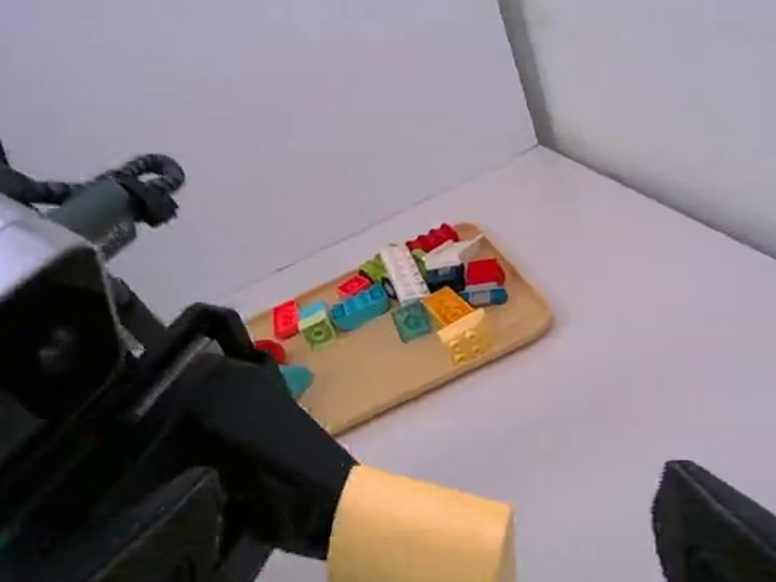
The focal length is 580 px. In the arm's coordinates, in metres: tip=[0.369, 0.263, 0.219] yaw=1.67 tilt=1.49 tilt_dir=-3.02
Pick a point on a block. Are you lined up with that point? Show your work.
Block: at (420, 551)
Going straight down, the gripper lands at: (459, 526)
Offset right in the image ≈ -0.008 m
Offset up in the image ≈ -0.001 m
Image right, in the arm's axes = (cos(yaw), sin(yaw)) = (cos(1.67), sin(1.67)) = (-0.099, 0.995)
Image up, in the arm's axes = (-sin(yaw), cos(yaw)) = (-0.995, -0.099)
Move = offset right * image right + offset up * image up = -0.008 * (-0.099, 0.995) + (-0.001) * (-0.995, -0.099) = (0.002, -0.008) m
Target = tip + move = (0.369, 0.263) + (0.002, -0.008) = (0.371, 0.255) m
Distance to move = sqrt(0.002^2 + (-0.008)^2) = 0.008 m
Lined up (within 0.02 m)? 0.008 < 0.02, so yes
